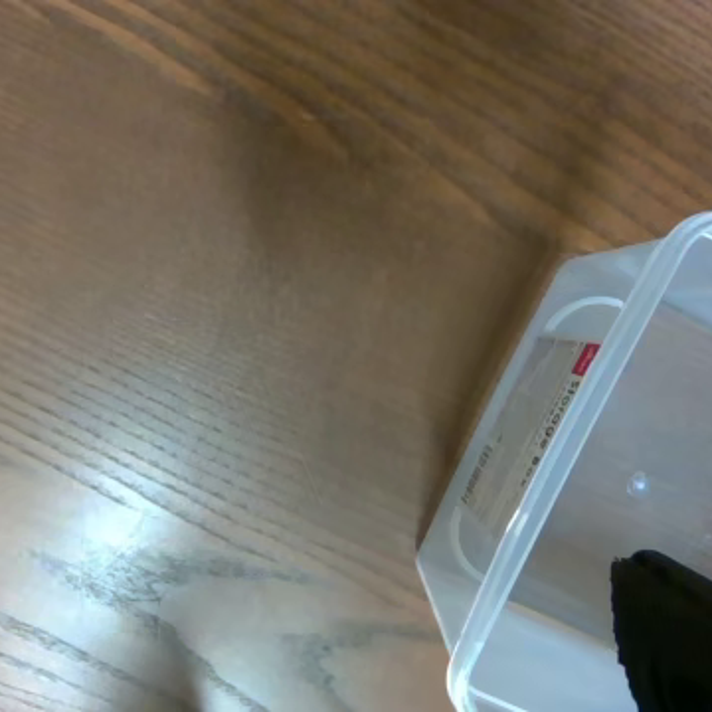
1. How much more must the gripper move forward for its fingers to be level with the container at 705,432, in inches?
About 7.5 inches along the axis.
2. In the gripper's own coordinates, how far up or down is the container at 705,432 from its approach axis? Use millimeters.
Move 96 millimeters down.
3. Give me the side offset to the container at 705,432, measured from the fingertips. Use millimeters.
Something like 193 millimeters to the right.
